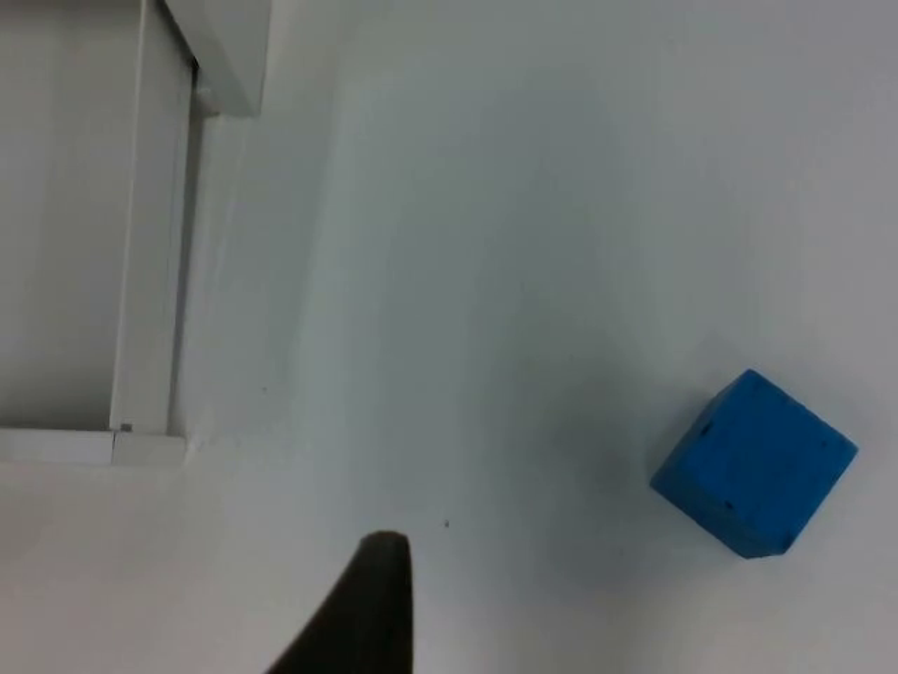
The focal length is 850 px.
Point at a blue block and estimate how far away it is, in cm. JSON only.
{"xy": [759, 462], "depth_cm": 31.0}
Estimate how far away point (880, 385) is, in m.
0.369
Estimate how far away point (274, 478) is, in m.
0.366
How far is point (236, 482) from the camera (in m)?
0.366
